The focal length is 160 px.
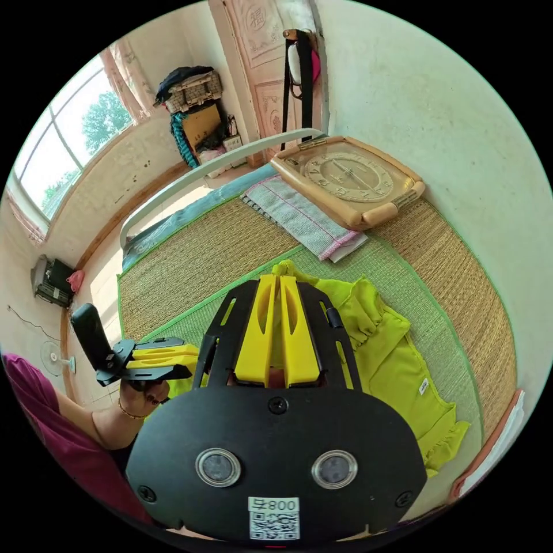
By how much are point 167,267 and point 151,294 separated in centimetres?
8.4

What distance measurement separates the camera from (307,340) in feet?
0.240

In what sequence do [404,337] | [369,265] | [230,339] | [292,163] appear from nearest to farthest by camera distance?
[230,339] < [404,337] < [369,265] < [292,163]

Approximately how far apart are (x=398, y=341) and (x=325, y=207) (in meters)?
0.297

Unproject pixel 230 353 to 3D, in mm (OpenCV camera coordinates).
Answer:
(-22, 32, 66)

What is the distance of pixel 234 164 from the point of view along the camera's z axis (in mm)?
1444

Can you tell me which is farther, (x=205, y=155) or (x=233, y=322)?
(x=205, y=155)

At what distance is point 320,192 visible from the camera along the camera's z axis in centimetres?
30.7

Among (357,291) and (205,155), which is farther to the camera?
(205,155)

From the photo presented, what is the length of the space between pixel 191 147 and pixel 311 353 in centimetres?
212.2

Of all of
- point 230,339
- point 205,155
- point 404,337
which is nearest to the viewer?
point 230,339

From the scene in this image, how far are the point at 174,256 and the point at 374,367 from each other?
521mm

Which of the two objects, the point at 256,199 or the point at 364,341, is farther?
the point at 256,199

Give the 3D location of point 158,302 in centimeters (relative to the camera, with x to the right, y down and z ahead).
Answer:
(-30.5, 5.1, 33.9)

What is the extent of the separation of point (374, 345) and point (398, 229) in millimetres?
280

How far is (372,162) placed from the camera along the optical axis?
14.34 inches

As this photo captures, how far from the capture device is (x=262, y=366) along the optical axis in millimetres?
62

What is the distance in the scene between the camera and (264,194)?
0.399m

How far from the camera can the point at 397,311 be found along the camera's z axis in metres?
0.253

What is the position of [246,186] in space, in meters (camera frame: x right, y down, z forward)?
(-0.100, -0.298, 0.446)

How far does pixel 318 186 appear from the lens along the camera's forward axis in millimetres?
313

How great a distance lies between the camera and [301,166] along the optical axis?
0.384 metres

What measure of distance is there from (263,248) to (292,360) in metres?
0.309
